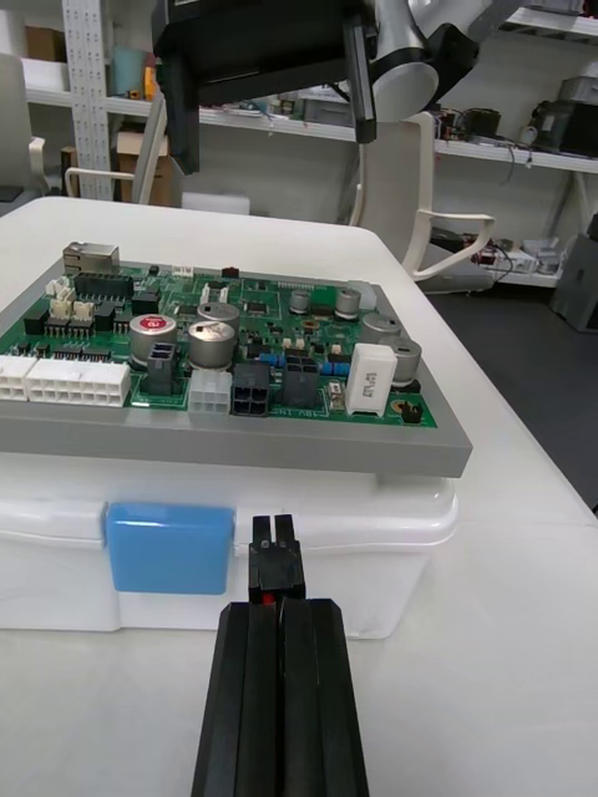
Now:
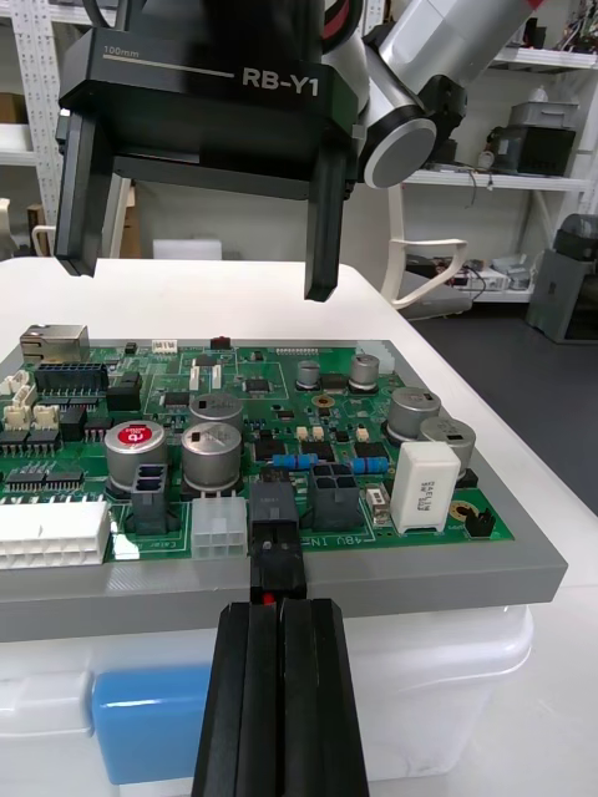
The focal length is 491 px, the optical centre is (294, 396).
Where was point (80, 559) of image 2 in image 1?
[107, 402]
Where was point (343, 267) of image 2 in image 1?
[362, 230]
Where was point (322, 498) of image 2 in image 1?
[290, 379]
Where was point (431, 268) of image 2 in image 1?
[459, 244]
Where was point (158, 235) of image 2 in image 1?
[188, 188]
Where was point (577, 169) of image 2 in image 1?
out of view
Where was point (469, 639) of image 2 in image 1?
[401, 514]
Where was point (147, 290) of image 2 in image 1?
[173, 237]
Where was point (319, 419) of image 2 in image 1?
[303, 335]
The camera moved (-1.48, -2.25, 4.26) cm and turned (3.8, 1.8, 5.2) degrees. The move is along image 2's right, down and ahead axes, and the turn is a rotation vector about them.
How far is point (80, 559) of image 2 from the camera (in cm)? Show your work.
In image 1: (107, 402)
Lens distortion: small
Without the rotation = (107, 402) rotated by (-3.8, -1.8, -5.2) degrees = (91, 453)
Shift in y = 453 - 559 = -106 px
Pixels from centre = 453 - 396 = 57 px
Depth = (focal length × move down - pixels from centre × move ahead) / shift = (491 × (-2.25) - 57 × 4.26) / (-106) = (-1104.75 - 242.82) / (-106) = -1347.57 / (-106) = 12.7 cm
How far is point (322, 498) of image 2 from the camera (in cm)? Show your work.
In image 1: (290, 379)
Lens distortion: small
Without the rotation = (290, 379) rotated by (-3.8, -1.8, -5.2) degrees = (275, 413)
Shift in y = 413 - 498 = -85 px
Pixels from centre = 413 - 396 = 17 px
Depth = (focal length × move down - pixels from centre × move ahead) / shift = (491 × (-2.25) - 17 × 4.26) / (-85) = (-1104.75 - 72.42) / (-85) = -1177.17 / (-85) = 13.8 cm
